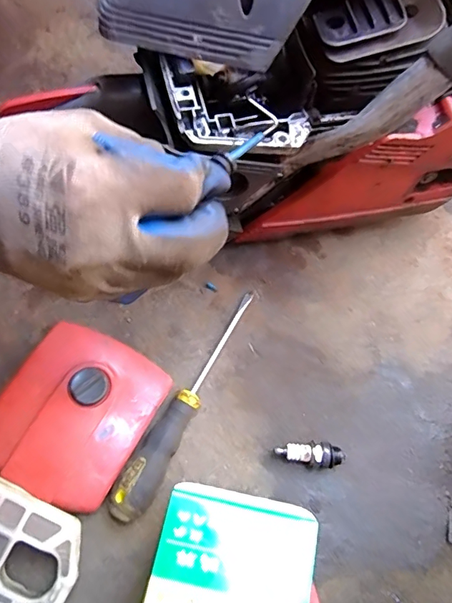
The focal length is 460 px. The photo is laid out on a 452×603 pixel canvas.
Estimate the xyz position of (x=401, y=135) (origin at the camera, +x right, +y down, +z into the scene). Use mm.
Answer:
(106, -100, 278)

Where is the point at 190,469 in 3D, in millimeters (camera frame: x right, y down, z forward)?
(-26, 121, 333)

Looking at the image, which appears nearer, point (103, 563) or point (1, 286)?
point (103, 563)

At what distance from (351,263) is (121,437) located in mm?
228

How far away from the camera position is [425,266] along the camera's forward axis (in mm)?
389

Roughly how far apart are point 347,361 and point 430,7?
23.4 cm

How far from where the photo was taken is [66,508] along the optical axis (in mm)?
305

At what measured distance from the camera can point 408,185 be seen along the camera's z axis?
13.25 inches

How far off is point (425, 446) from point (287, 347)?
0.123m

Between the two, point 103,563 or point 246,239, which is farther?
point 246,239

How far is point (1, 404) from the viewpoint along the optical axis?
328mm

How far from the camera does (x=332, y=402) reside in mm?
351

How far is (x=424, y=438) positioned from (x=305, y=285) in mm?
146

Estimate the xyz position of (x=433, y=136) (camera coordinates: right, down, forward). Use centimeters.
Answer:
(12.7, -10.1, 28.2)

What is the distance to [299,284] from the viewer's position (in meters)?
0.380

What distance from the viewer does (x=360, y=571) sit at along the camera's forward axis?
0.313 m

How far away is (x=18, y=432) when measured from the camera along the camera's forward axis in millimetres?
320

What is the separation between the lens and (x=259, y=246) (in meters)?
0.390

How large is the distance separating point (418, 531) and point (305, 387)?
0.404 feet

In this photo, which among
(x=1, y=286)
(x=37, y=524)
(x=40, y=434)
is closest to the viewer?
(x=37, y=524)

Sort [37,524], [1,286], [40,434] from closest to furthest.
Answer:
[37,524] < [40,434] < [1,286]

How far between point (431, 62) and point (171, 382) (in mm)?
259
